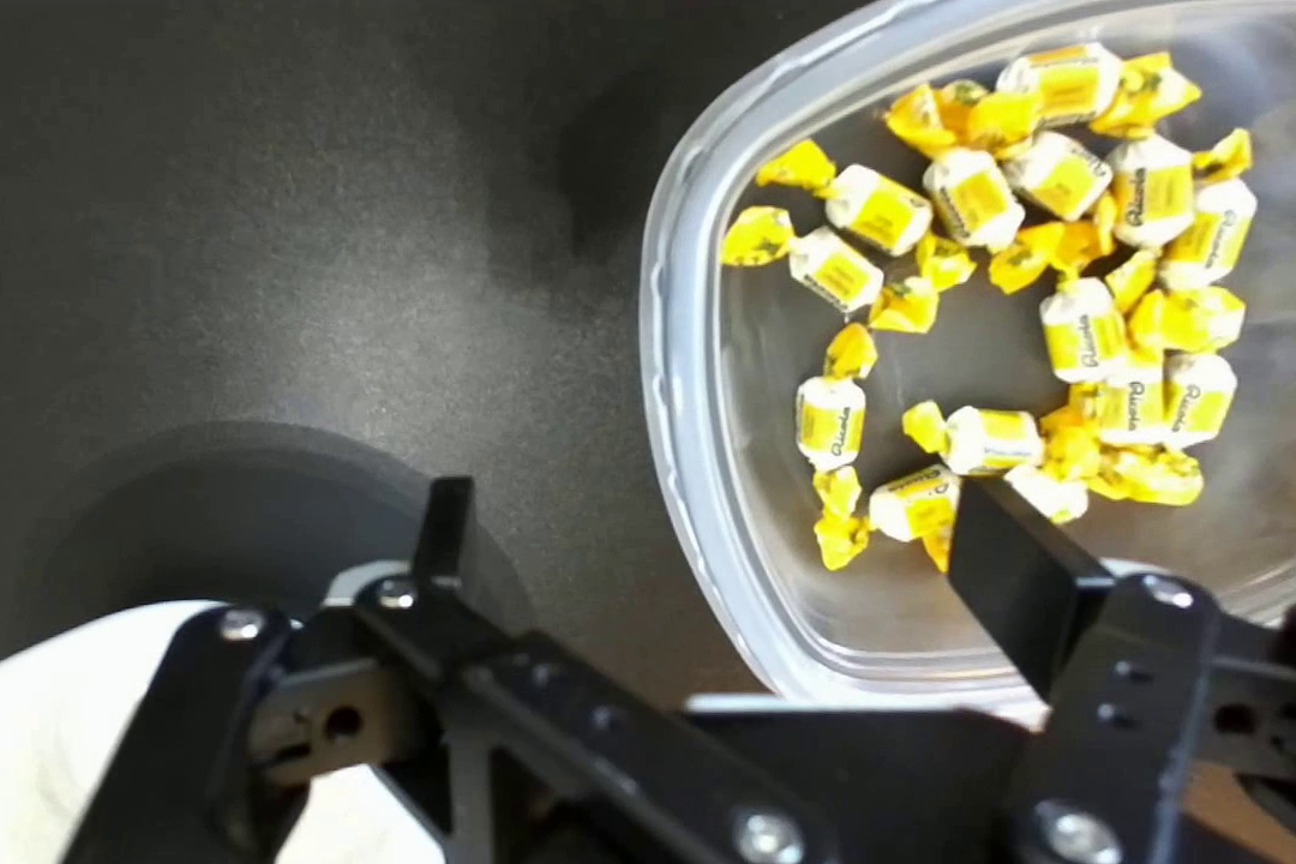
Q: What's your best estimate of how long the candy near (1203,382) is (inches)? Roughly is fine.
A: 1
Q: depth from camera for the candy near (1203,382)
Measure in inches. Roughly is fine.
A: 9
